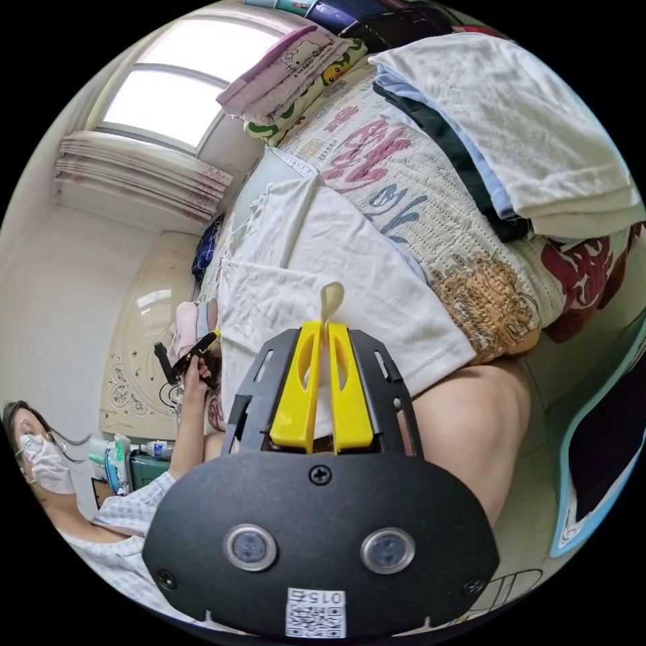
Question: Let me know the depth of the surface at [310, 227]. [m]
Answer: approximately 0.333 m

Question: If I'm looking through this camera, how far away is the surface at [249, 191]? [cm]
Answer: approximately 102.9 cm

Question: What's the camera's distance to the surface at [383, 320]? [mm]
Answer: approximately 195 mm

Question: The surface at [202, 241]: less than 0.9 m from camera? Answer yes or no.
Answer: no

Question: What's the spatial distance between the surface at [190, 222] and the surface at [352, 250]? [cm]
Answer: approximately 244.8 cm

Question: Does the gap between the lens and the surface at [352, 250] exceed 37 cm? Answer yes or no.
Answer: no

